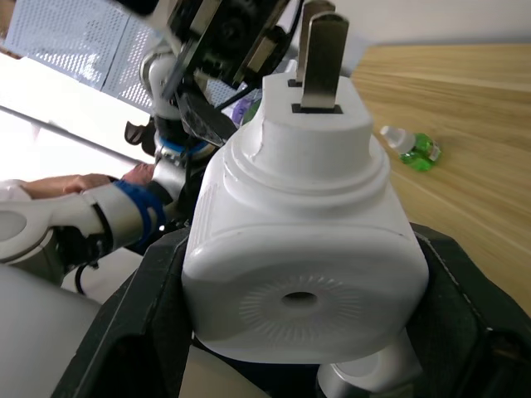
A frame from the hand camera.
How much jaw opening does the white cap seen at (401, 140) require?
A. 52 mm
B. 27 mm
Answer:
B. 27 mm
How much does the white cap seen at (401, 140) measure along its longest side?
A. 48 mm
B. 142 mm
C. 28 mm
D. 82 mm
Answer:
A. 48 mm
